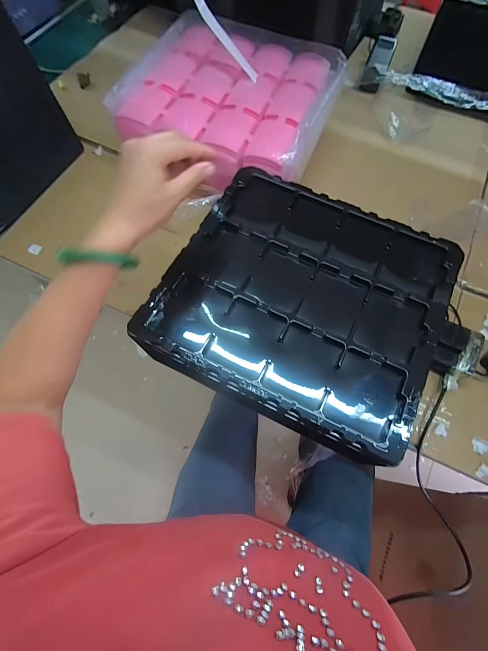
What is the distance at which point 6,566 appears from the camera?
0.167 m

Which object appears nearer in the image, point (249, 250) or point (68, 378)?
point (68, 378)

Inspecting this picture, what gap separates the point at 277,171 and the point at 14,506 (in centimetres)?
53.3

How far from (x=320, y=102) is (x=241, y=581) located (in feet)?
2.211

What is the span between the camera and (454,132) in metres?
0.678

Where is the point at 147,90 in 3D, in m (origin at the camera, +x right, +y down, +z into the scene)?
(-0.167, -0.408, 0.559)

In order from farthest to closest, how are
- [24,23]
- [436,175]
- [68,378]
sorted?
1. [24,23]
2. [436,175]
3. [68,378]

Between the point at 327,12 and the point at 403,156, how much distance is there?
14.88 inches

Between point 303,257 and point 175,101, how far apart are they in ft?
1.243

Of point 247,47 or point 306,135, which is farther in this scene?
point 247,47

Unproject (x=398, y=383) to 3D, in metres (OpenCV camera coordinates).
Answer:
(0.196, 0.075, 0.346)

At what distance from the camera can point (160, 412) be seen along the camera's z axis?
48.11 inches

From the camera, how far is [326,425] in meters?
0.321

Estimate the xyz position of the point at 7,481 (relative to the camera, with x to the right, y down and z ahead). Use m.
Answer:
(-0.182, 0.122, 0.222)

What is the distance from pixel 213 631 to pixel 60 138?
784 mm

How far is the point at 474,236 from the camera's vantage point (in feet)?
1.771

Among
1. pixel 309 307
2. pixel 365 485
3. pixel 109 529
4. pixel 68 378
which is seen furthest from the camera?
pixel 365 485

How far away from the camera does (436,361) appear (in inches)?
17.00

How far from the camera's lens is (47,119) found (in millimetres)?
580

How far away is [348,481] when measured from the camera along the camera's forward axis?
532 millimetres

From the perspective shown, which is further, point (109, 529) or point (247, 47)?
point (247, 47)

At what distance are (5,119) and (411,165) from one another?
749 millimetres

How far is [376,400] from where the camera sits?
0.341m
